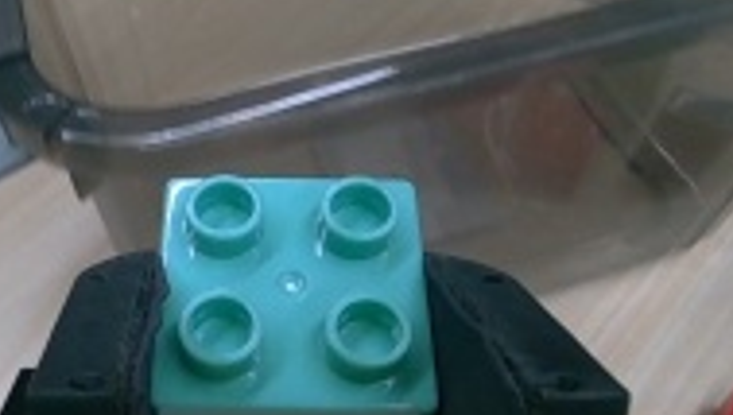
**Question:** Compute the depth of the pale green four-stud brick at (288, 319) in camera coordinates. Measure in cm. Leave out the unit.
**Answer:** 9.9

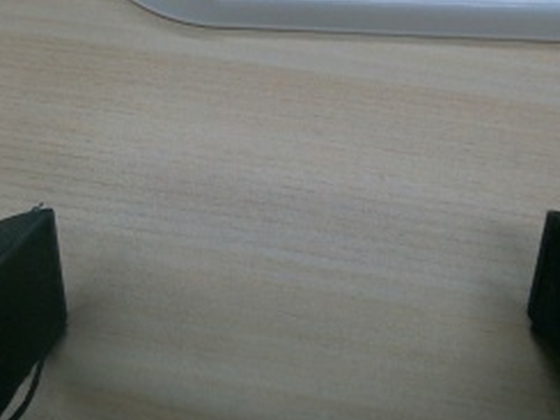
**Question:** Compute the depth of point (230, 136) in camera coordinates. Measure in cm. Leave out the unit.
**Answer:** 11.7

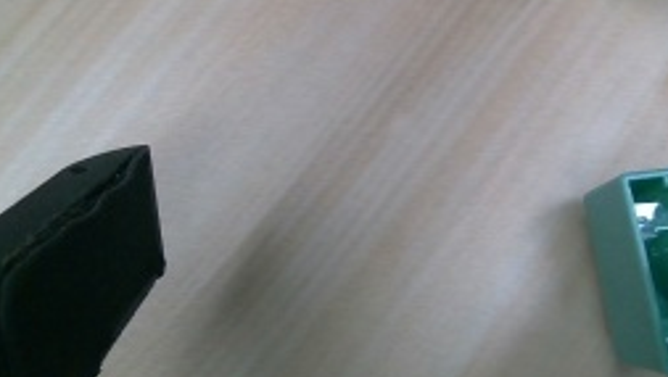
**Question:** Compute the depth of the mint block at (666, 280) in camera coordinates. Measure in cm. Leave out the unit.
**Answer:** 9.6

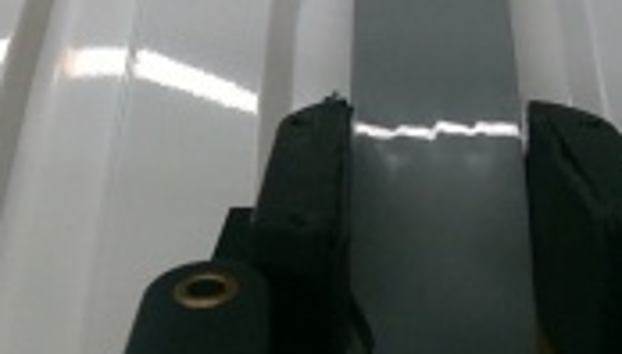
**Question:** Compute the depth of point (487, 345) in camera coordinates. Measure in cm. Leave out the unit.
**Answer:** 9.1

